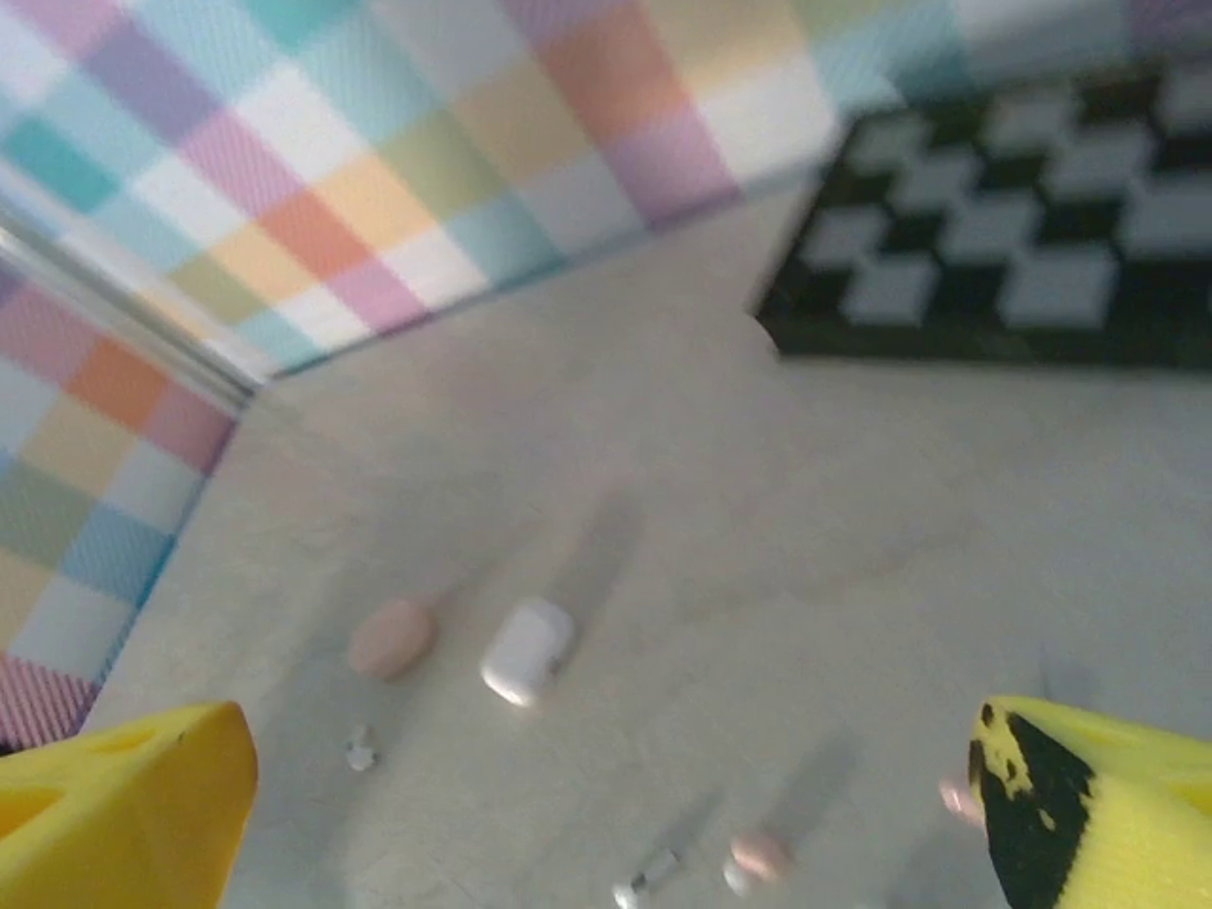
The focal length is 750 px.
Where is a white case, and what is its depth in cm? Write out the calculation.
Pixel: (527, 652)
Endpoints: (500, 693), (558, 606)
Size in pixels = sqrt((558 - 500)^2 + (693 - 606)^2) = 105 px
Real size: about 5.8 cm
Depth = focal length * real size / size in pixels = 750 * 5.8 / 105 = 41.4 cm
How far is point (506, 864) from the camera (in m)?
0.382
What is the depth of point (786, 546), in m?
0.393
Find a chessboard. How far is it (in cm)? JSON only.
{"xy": [1025, 222], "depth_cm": 36.9}
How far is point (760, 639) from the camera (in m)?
0.373
